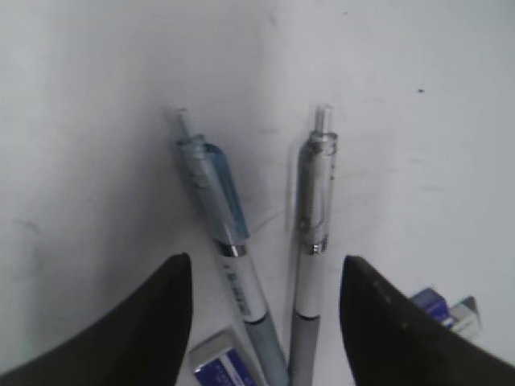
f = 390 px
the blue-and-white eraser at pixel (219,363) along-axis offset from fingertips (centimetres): 3.0
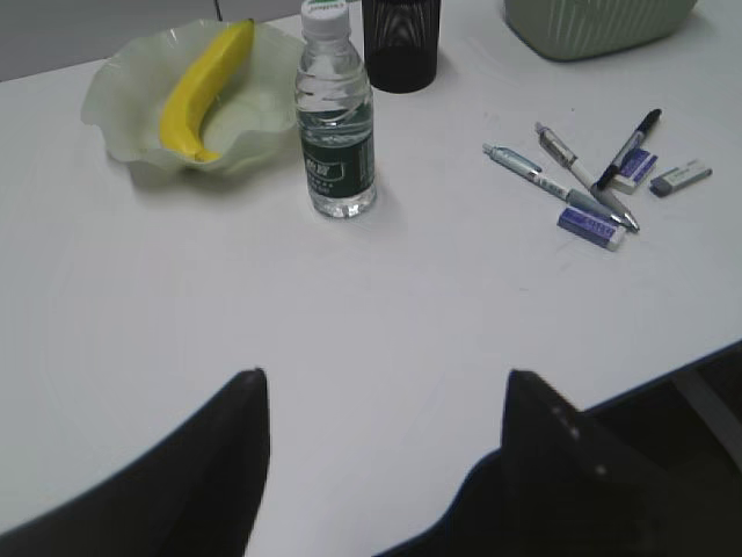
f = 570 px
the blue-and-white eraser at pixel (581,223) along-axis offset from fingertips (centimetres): 34.3
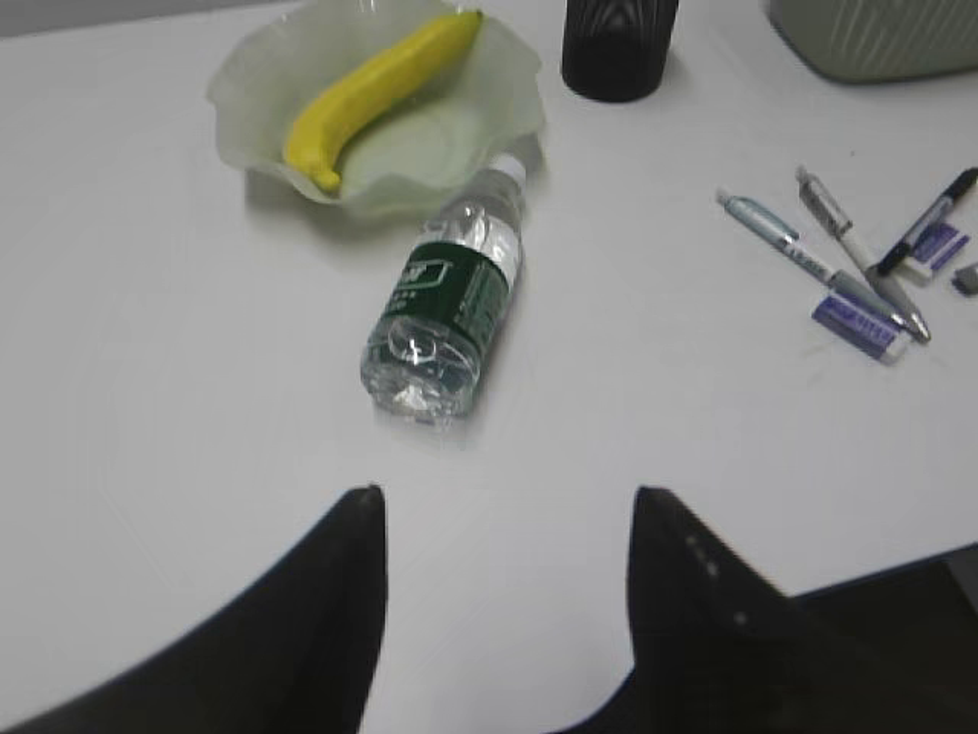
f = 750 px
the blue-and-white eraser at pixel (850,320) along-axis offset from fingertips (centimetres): 30.2
